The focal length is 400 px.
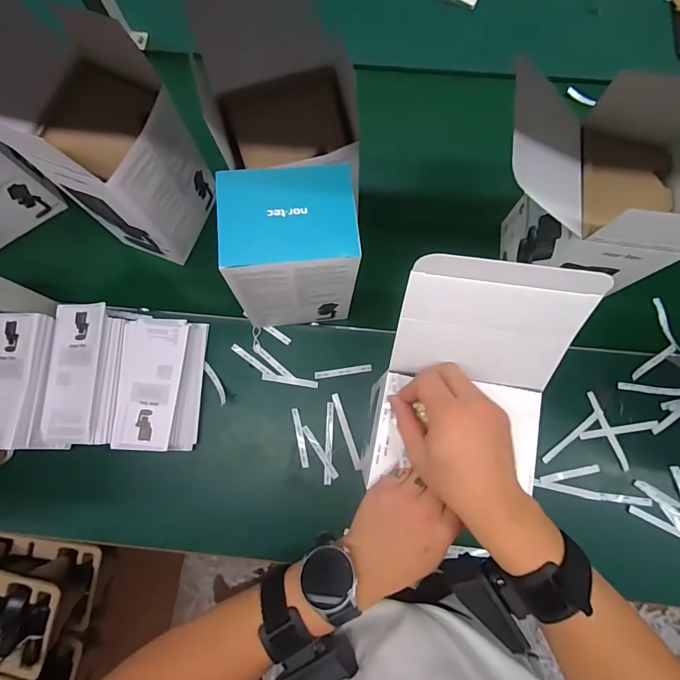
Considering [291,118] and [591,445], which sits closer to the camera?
[291,118]

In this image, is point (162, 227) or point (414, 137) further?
point (414, 137)

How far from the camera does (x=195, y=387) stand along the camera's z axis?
1.981 ft

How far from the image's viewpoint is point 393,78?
0.738 metres

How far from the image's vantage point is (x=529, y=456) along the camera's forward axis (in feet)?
1.203

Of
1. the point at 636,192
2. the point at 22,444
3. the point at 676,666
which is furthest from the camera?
the point at 22,444

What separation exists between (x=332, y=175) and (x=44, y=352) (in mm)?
465

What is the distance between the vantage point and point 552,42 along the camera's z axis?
757 millimetres

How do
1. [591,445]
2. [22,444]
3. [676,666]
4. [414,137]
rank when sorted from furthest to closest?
[414,137], [591,445], [22,444], [676,666]

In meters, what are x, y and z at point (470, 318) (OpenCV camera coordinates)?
(0.112, -0.018, 0.343)

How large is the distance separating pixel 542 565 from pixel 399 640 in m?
0.134

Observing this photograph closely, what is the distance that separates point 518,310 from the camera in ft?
1.083

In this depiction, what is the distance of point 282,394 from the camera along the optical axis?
0.610 m

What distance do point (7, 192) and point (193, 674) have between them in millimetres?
693

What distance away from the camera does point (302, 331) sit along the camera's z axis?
0.629 metres

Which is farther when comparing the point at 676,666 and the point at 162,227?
the point at 162,227

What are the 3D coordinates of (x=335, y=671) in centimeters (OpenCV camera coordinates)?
(-0.4, 26.7, 32.2)

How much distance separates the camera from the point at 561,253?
0.467m

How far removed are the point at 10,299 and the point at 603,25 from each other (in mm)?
1121

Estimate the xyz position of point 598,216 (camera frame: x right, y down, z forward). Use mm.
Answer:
(278, -133, 429)

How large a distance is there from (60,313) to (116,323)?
0.272 feet

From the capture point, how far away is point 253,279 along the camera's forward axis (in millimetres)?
447

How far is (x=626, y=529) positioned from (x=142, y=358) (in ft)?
2.394
